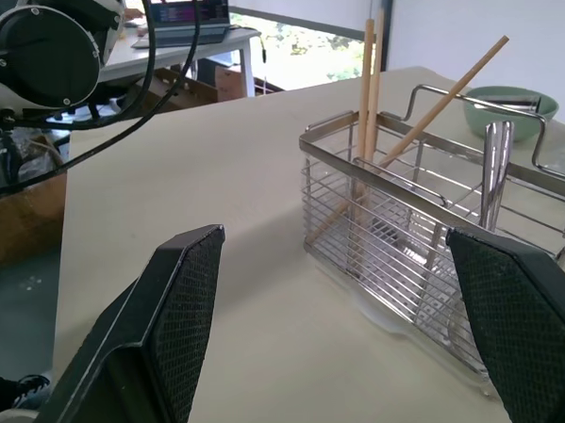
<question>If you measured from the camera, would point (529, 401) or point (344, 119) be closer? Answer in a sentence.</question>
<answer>Comparing point (529, 401) and point (344, 119), the smaller distance from the camera belongs to point (529, 401).</answer>
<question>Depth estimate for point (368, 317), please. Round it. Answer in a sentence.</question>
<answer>The depth at point (368, 317) is 0.32 m.</answer>
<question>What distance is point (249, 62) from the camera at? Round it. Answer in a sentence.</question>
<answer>Along the camera's viewing axis, point (249, 62) is 1.42 m out.</answer>
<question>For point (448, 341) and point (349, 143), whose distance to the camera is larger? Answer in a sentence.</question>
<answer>Of point (448, 341) and point (349, 143), the camera is farther from point (349, 143).</answer>
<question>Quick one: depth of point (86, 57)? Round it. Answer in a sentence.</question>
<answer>The distance from the camera to point (86, 57) is 0.25 m.</answer>
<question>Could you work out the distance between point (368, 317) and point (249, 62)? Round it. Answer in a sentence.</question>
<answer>The direct distance between point (368, 317) and point (249, 62) works out to 1.30 m.</answer>
